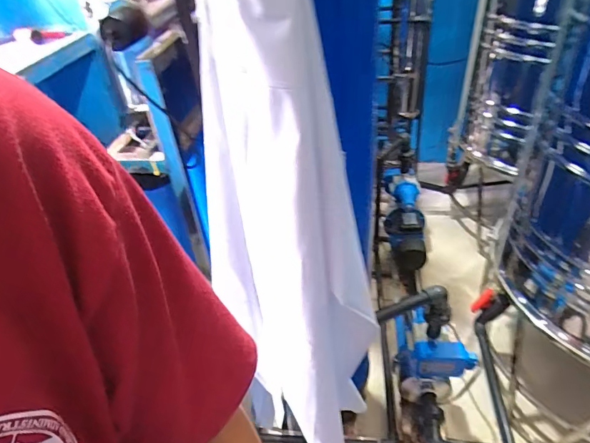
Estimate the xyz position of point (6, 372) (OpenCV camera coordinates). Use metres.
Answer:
(-0.116, 0.061, 0.167)

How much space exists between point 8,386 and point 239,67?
15.21 inches

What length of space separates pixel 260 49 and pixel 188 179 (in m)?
0.329

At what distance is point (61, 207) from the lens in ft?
0.555

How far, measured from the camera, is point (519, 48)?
1334mm

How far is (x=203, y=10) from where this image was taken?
18.76 inches

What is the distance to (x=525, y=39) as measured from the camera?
129.8 centimetres

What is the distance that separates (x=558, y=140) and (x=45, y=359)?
105.6cm

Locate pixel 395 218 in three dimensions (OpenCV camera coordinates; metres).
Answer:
(0.406, -0.011, 1.653)

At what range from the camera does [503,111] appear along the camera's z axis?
146.7 centimetres

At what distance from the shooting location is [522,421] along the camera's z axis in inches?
48.97

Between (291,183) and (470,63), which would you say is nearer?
(291,183)

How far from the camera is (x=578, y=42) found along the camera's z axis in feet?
2.905

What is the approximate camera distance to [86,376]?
0.197m

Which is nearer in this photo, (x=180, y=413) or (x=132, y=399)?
(x=132, y=399)

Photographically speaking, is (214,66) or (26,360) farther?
(214,66)

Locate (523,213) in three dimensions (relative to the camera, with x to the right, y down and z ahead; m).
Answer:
(0.601, -0.020, 1.080)

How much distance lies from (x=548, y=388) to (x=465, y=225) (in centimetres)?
77.0

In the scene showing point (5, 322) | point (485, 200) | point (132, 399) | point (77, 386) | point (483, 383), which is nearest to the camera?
point (5, 322)

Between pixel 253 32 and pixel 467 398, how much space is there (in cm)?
135.6

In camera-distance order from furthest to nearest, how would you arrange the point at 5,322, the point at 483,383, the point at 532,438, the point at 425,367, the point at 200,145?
the point at 483,383
the point at 532,438
the point at 425,367
the point at 200,145
the point at 5,322

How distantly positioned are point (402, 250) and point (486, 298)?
40.3 cm

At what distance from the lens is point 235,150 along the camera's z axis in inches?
21.20
